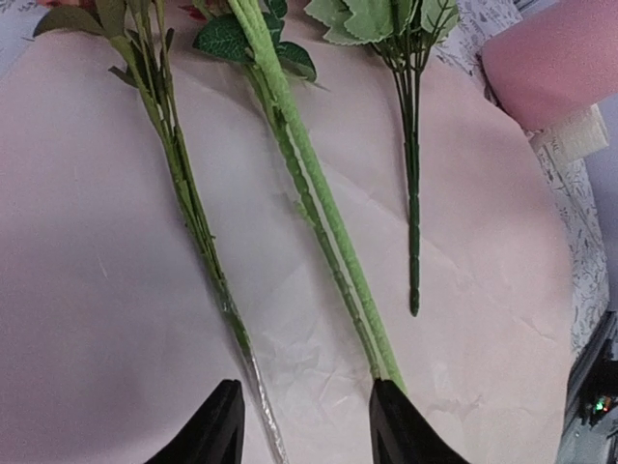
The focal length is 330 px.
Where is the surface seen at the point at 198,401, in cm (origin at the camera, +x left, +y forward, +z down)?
(4.7, 12.5, 7.6)

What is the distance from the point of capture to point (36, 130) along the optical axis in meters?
0.111

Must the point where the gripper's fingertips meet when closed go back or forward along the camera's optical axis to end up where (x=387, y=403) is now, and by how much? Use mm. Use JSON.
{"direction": "back", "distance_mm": 17}

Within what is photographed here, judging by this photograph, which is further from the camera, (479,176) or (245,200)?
(479,176)

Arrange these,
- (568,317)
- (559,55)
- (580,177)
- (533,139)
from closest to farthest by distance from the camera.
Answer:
1. (559,55)
2. (568,317)
3. (533,139)
4. (580,177)

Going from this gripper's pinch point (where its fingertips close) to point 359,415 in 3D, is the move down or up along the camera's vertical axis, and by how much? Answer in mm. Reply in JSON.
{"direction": "down", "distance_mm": 50}

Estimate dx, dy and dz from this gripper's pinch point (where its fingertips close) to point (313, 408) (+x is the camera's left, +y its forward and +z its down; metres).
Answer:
(-0.003, 0.054, 0.038)

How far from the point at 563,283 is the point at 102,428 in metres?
0.432

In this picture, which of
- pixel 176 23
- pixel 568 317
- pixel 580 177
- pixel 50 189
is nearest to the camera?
pixel 50 189

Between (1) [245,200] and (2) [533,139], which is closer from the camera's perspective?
(1) [245,200]

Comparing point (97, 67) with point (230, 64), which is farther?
point (230, 64)

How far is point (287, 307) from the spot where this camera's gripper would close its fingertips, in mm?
60

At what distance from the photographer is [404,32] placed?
0.178 m

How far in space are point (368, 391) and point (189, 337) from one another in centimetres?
10.0

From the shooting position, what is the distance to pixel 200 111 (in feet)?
0.482

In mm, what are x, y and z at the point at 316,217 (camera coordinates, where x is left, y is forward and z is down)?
(-5, 155, -5)

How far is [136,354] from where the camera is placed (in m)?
0.118

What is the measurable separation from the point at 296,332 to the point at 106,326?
8.7 centimetres

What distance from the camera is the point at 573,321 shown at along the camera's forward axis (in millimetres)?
323

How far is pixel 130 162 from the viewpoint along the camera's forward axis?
130 mm

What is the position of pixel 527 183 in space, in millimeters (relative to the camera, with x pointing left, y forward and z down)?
(-230, 286, -46)

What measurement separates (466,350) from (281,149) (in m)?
0.185

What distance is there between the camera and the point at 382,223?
18.5cm

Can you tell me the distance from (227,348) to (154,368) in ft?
0.110

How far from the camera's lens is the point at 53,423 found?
0.093 m

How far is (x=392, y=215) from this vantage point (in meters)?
0.190
